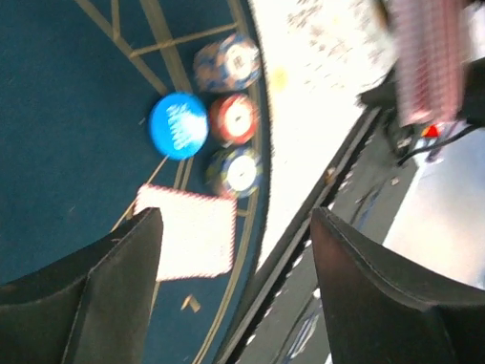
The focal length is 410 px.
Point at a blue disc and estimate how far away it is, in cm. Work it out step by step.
Position in the image: (179, 118)
Opposite edges: (169, 94), (189, 156)
Span in the image = sqrt((189 - 169)^2 + (156 - 94)^2) = 65 px
True span ≈ 5.0 cm
Distance = focal length * true span / span in the image = 410 * 5.0 / 65 = 31.5 cm
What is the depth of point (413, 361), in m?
0.062
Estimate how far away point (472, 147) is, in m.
0.740
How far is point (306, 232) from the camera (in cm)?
44.2
